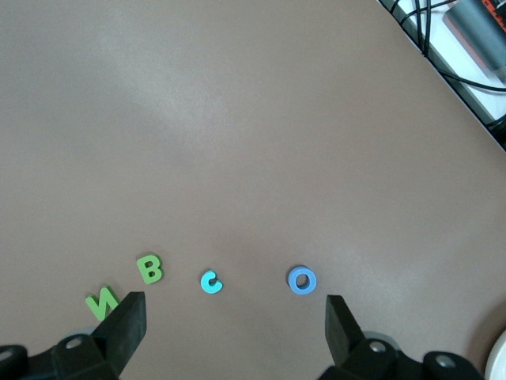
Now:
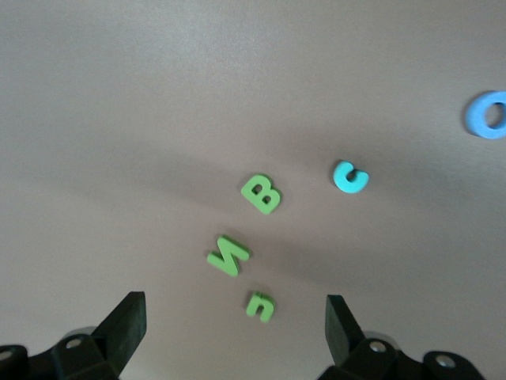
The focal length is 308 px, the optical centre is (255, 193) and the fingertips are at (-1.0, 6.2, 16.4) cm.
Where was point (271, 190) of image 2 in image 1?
[158, 269]
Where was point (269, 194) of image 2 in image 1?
[155, 271]
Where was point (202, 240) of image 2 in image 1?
[90, 283]
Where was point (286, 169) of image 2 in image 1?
[174, 259]
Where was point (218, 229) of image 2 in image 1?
[106, 280]
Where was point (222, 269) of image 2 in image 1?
[93, 312]
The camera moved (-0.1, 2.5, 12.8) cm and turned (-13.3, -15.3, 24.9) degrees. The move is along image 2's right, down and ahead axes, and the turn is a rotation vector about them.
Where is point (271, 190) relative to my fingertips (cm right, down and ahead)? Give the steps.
In image 1: (158, 269)
Lens distortion: small
Without the rotation = (158, 269) rotated by (13.3, 15.3, -24.9) degrees = (266, 211)
Shift in y = 211 - 190 = 21 px
Pixels from centre = 211 - 193 = 18 px
Depth = (focal length × move down - pixels from centre × move ahead) / shift = (308 × 2.5 - 18 × 12.8) / 21 = (770 - 230.4) / 21 = 539.6 / 21 = 25.7 cm
Right of the camera = (x - centre x) × depth / focal length = (271 - 255) × 25.7 / 308 = 1.3 cm
Down from the camera = (y - centre y) × depth / focal length = (190 - 193) × 25.7 / 308 = -0.3 cm
Offset = (right, down, depth) - fingertips = (1.3, -0.3, 25.7) - (-1.0, 6.2, 16.4) = (2.3, -6.5, 9.3) cm
Between the fingers? no
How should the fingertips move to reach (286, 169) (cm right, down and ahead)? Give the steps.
In image 1: (174, 259)
Lens distortion: small
Without the rotation = (174, 259) rotated by (13.3, 15.3, -24.9) degrees = (275, 197)
Shift in y = 197 - 169 = 28 px
Pixels from centre = 197 - 193 = 4 px
Depth = (focal length × move down - pixels from centre × move ahead) / shift = (308 × 2.5 - 4 × 12.8) / 28 = (770 - 51.2) / 28 = 718.8 / 28 = 25.7 cm
Right of the camera = (x - centre x) × depth / focal length = (286 - 255) × 25.7 / 308 = 2.6 cm
Down from the camera = (y - centre y) × depth / focal length = (169 - 193) × 25.7 / 308 = -2.0 cm
Offset = (right, down, depth) - fingertips = (2.6, -2.0, 25.7) - (-1.0, 6.2, 16.4) = (3.6, -8.2, 9.3) cm
Between the fingers? no
